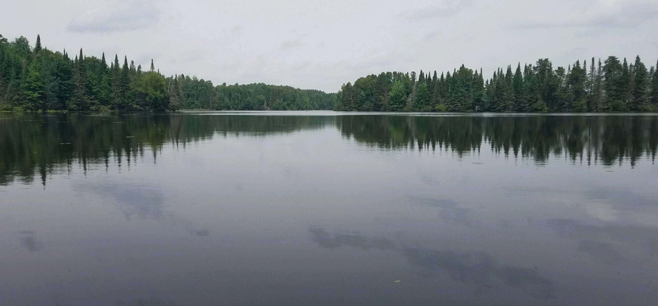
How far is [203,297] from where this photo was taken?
7.32m

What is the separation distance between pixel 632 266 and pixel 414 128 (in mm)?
39567

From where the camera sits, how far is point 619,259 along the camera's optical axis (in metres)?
8.99

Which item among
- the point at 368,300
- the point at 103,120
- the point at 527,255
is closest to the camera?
the point at 368,300

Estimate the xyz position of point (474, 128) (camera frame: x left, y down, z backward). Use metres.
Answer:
(-14.79, -2.54, -48.78)

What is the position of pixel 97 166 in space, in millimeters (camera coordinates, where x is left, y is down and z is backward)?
(9696, 548, -20141)

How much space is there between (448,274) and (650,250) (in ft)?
14.7

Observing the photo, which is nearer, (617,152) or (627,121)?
(617,152)

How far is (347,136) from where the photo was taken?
38562mm

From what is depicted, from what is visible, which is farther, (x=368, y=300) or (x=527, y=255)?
(x=527, y=255)

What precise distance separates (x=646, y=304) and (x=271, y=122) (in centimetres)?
6247

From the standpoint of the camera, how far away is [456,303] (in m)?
7.17

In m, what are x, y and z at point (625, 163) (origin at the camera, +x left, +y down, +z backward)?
(-13.25, 0.49, -21.47)

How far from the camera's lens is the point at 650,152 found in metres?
25.8

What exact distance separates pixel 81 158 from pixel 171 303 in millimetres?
18270

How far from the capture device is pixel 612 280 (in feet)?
26.2

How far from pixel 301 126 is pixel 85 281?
4800 cm

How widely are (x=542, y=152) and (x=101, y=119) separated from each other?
6083 centimetres

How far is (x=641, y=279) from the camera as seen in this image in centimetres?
802

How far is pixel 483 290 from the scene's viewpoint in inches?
300

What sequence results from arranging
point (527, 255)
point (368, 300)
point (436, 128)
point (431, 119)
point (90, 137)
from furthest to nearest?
point (431, 119) > point (436, 128) > point (90, 137) > point (527, 255) > point (368, 300)

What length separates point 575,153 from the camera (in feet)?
83.8

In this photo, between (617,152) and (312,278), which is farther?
(617,152)
